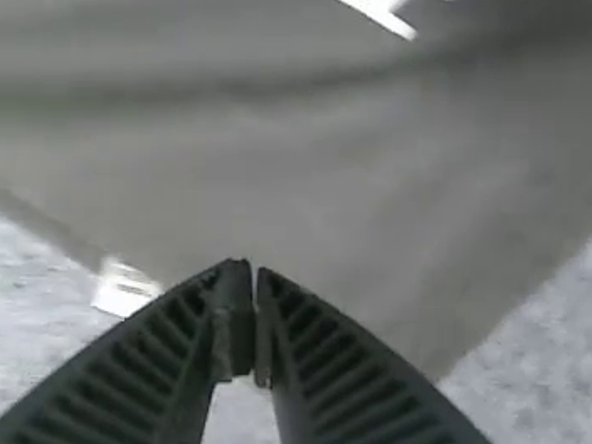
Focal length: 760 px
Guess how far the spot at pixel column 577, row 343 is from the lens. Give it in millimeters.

Close to 225 mm.

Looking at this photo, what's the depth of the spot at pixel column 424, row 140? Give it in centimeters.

Close to 19.2 cm.

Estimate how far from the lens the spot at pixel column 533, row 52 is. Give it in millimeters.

Estimated at 178 mm.

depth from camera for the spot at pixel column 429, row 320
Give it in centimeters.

Somewhere near 22.2 cm.

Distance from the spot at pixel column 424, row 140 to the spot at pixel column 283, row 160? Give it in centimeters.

About 3.7 cm, straight-line.

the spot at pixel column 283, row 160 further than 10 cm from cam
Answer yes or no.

Yes.

